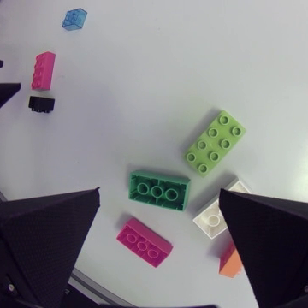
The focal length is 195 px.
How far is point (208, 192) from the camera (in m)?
0.204
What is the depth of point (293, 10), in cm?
15.6
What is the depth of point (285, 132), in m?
0.175
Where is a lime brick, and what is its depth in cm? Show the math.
Location: (215, 142)
Opposite edges: (193, 167), (234, 120)
Apparent span = sqrt((234 - 193)**2 + (167 - 120)**2) = 62 px
Real span ~ 6.1 cm
Distance = focal length * real span / apparent span = 195 * 6.1 / 62 = 19.2 cm
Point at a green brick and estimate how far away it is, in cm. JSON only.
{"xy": [159, 188], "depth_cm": 20.8}
